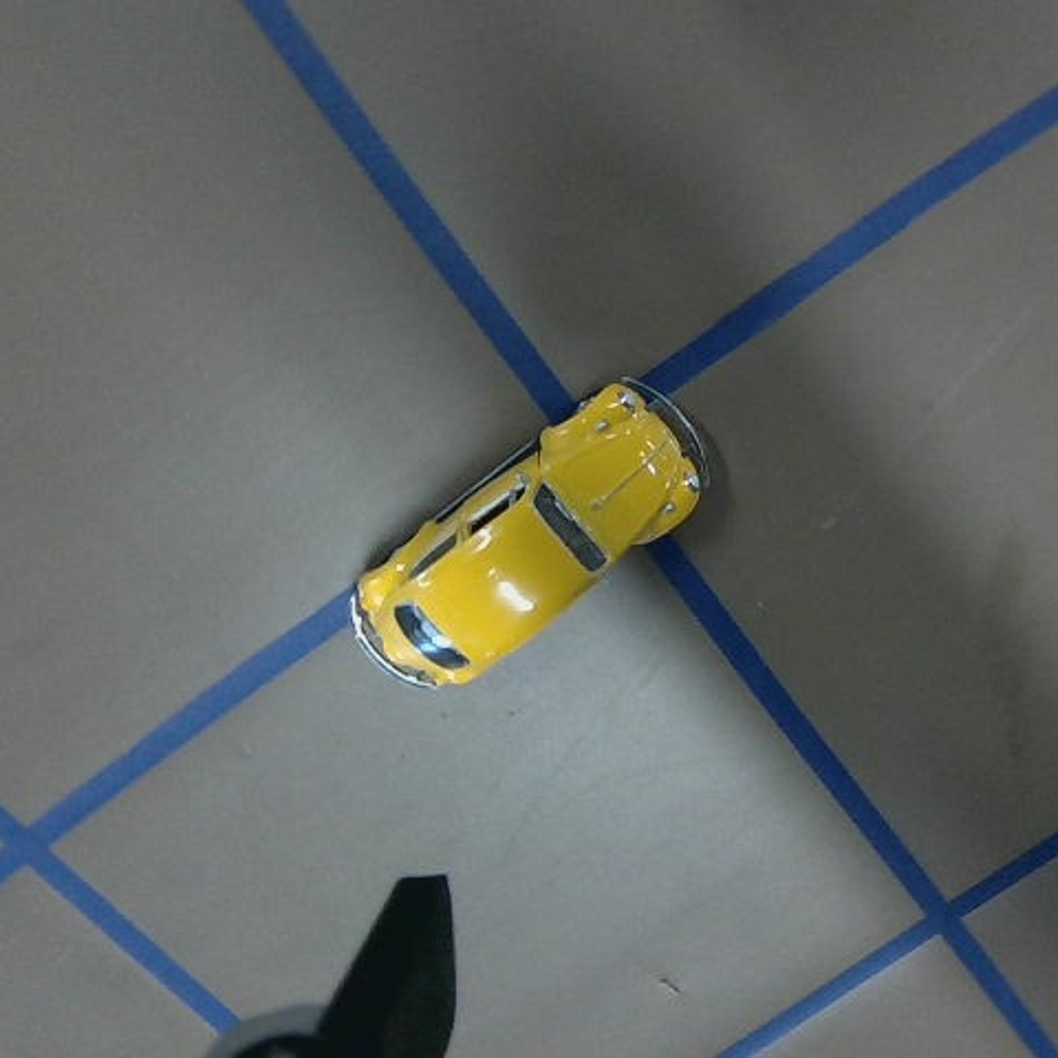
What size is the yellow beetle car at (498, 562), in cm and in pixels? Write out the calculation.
True span ≈ 12.4 cm
Edge pixels: (373, 659), (687, 419)
Apparent span = √((687 − 373)² + (659 − 419)²) = 395 px
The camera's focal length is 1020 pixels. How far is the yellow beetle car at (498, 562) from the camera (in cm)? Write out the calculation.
Depth = focal length × true span / apparent span = 1020 × 12.4 / 395 = 32.0 cm
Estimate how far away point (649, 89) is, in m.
0.29
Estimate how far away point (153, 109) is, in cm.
27.6
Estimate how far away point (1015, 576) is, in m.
0.34
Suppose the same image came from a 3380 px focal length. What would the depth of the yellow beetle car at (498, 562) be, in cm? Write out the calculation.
Depth = focal length × true span / apparent span = 3380 × 12.4 / 395 = 106.1 cm
